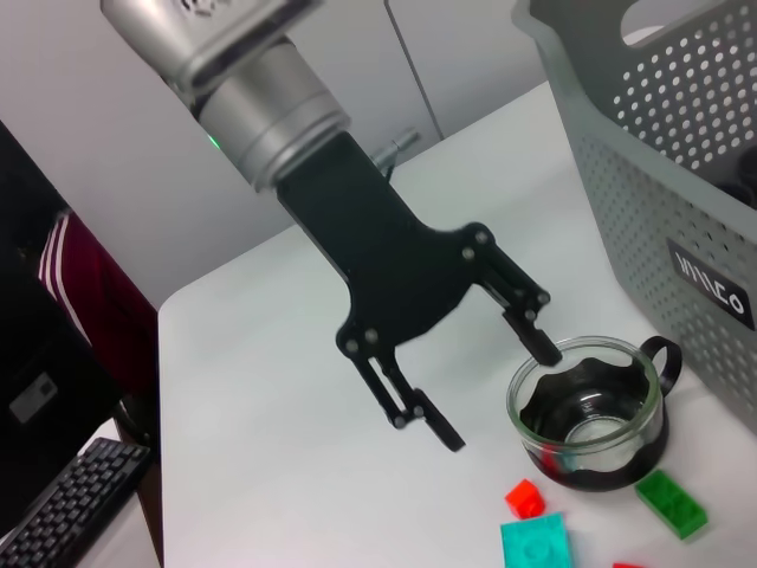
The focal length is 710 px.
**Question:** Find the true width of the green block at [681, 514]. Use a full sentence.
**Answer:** From the image, the width of the green block at [681, 514] is estimated at 0.7 inches.

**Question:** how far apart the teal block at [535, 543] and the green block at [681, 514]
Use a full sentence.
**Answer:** The vector from the teal block at [535, 543] to the green block at [681, 514] has a length of 2.7 inches.

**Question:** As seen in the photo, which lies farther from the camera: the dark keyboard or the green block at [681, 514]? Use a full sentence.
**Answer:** Seen from the camera, of the dark keyboard and the green block at [681, 514] the further one is the dark keyboard.

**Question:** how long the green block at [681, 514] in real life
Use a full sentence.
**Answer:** The object referred to as the green block at [681, 514] is roughly 1.3 inches long.

